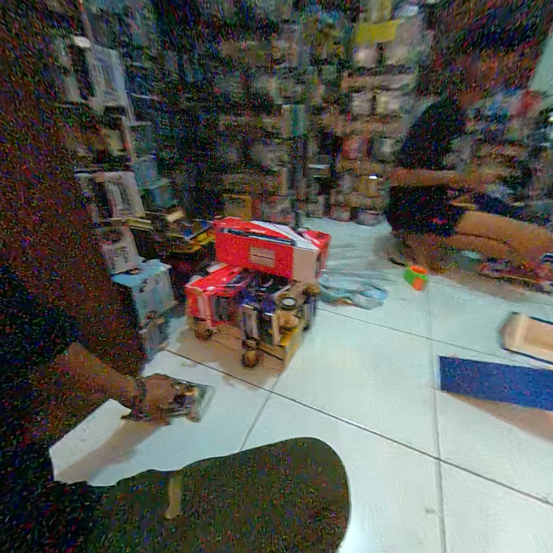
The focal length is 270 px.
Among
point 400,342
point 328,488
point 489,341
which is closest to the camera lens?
point 328,488

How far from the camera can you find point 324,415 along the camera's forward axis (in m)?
0.66

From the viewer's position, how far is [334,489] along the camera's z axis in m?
0.40

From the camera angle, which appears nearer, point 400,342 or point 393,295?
point 400,342

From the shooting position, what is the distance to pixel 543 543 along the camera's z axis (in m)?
0.47

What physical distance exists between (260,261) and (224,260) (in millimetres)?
126

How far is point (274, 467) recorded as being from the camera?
42.2 cm

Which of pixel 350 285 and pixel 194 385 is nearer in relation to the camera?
pixel 194 385

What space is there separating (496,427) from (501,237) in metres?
0.79

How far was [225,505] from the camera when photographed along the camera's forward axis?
400 mm

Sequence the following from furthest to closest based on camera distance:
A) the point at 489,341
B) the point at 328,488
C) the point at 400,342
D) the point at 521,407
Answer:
the point at 489,341 → the point at 400,342 → the point at 521,407 → the point at 328,488

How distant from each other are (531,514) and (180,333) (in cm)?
89.8

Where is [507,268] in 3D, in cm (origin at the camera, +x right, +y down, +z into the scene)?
(95.6, -3.2, 111.4)

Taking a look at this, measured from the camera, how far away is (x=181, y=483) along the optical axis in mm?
418

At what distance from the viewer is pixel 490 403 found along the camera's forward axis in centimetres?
66.8

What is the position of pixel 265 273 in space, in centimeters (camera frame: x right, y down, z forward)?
(-3.2, -0.8, 77.7)

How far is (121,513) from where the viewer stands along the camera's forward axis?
0.38 m

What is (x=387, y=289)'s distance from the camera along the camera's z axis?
1102mm

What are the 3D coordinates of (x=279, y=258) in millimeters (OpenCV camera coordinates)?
(8, -50, 757)

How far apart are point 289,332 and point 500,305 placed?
35.64 inches

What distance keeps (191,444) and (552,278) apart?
1.39 metres

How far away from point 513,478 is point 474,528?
0.526 ft

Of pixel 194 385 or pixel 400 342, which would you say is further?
pixel 400 342
